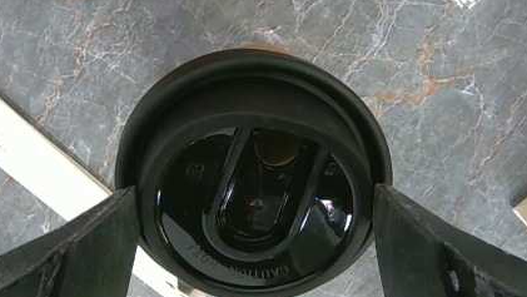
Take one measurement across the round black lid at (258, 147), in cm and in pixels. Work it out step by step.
Real span ≈ 8.1 cm
Opposite edges: (213, 295), (287, 56)
Apparent span = √((287 − 213)² + (295 − 56)²) = 250 px
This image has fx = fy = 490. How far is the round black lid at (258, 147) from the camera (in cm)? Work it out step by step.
Distance = focal length × real span / apparent span = 490 × 8.1 / 250 = 15.9 cm
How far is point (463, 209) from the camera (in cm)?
26.8
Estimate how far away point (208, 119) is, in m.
0.131
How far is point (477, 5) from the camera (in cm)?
22.9
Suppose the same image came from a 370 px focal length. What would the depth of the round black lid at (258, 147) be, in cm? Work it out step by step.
Distance = focal length × real span / apparent span = 370 × 8.1 / 250 = 12.0 cm
